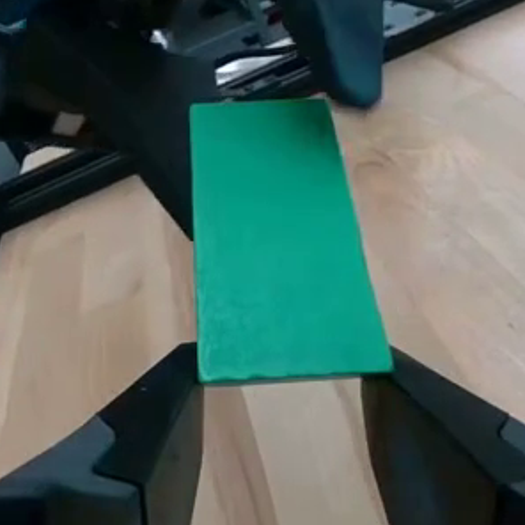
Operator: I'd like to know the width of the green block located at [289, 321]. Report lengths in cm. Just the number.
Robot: 3.0
